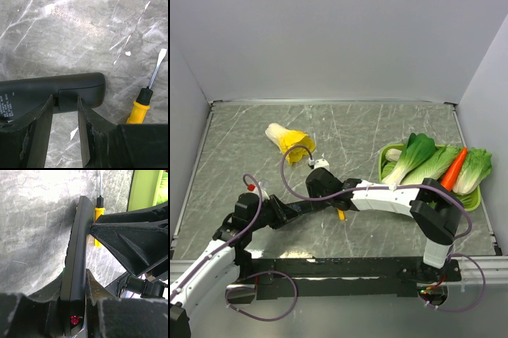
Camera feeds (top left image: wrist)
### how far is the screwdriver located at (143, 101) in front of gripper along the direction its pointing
Looks like 7mm.

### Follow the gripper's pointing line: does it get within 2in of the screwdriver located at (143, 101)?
No.

